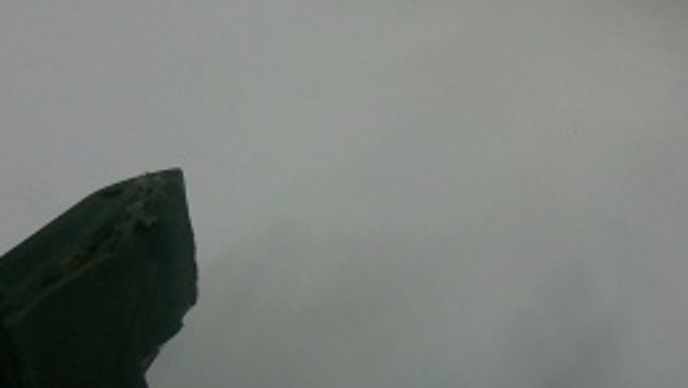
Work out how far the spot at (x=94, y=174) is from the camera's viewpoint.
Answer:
183mm
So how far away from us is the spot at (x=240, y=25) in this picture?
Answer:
230mm
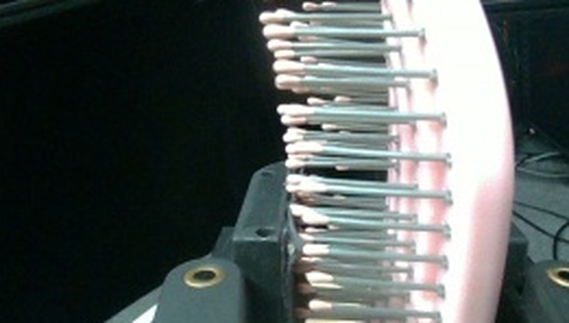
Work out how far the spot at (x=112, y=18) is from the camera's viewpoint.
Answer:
1111mm
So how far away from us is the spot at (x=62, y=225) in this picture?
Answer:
1108mm
